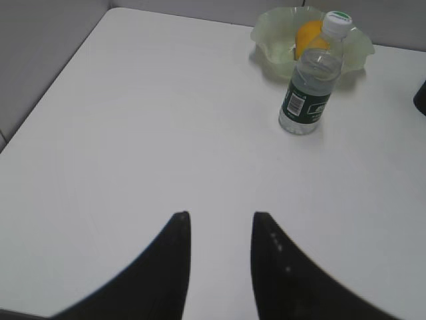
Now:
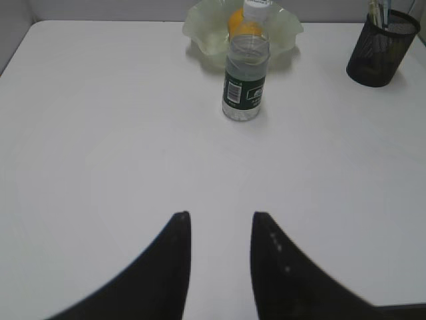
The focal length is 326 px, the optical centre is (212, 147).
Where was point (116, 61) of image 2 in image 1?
[181, 56]
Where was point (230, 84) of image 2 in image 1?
[293, 95]
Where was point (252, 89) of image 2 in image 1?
[315, 104]
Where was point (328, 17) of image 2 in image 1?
[400, 42]
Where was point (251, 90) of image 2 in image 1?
[313, 105]
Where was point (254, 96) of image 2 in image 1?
[315, 111]
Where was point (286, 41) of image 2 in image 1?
[354, 61]
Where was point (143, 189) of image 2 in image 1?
[191, 184]
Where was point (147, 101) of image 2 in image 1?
[205, 99]
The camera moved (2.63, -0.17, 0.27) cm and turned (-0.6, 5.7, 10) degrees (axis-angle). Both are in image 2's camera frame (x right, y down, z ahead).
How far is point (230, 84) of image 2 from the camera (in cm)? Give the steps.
Match in image 1: (293, 95)
Lens distortion: small
Without the rotation = (293, 95) rotated by (0.6, -5.7, -10) degrees = (249, 82)
Shift in x = 249 − 230 = 19 px
Pixels from centre = 249 − 212 = 37 px
Depth = (focal length × move right − pixels from centre × move ahead) ÷ shift = (326 × 2.63 − 37 × 0.27) ÷ 19 = (857.38 − 9.99) ÷ 19 = 847.39 ÷ 19 = 44.6 cm
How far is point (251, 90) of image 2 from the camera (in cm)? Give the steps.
Match in image 1: (313, 105)
Lens distortion: small
Without the rotation = (313, 105) rotated by (0.6, -5.7, -10) degrees = (270, 89)
Shift in x = 270 − 251 = 19 px
Pixels from centre = 270 − 212 = 58 px
Depth = (focal length × move right − pixels from centre × move ahead) ÷ shift = (326 × 2.63 − 58 × 0.27) ÷ 19 = (857.38 − 15.66) ÷ 19 = 841.72 ÷ 19 = 44.3 cm
